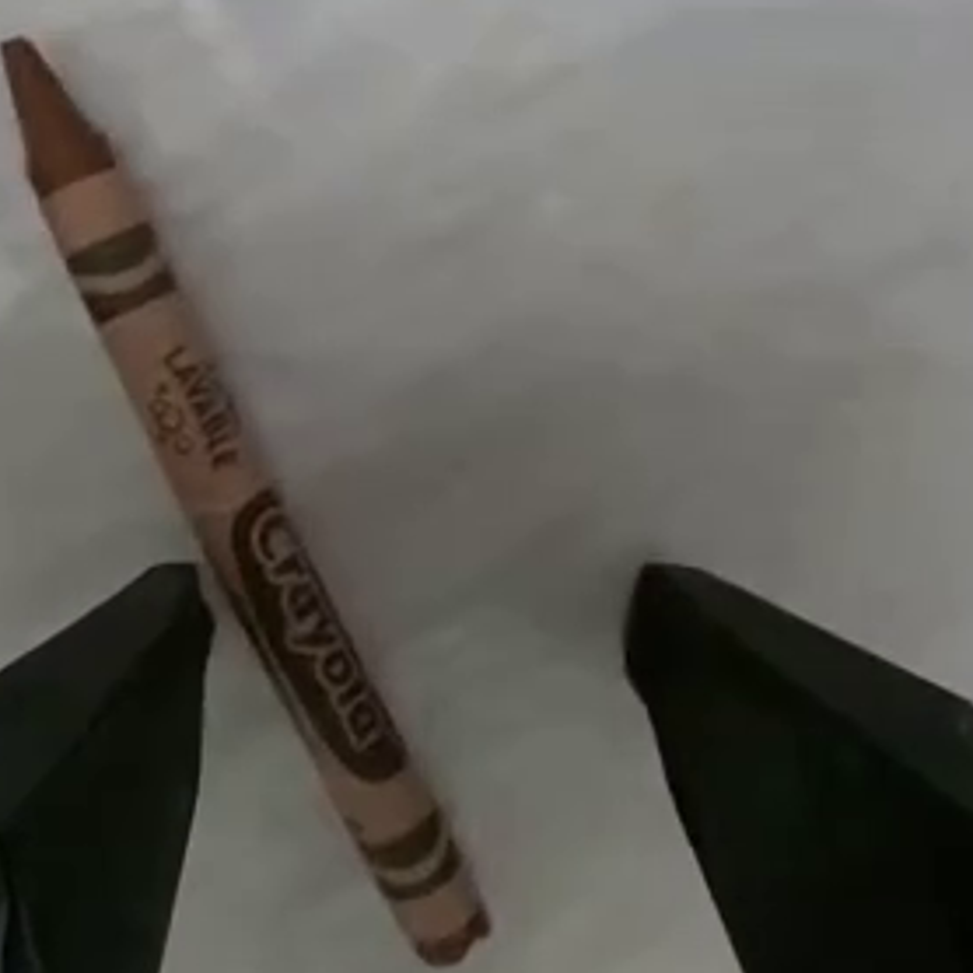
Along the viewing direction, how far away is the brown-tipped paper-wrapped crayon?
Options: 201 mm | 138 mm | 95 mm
95 mm
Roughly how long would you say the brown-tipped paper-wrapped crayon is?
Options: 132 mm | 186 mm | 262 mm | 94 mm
94 mm
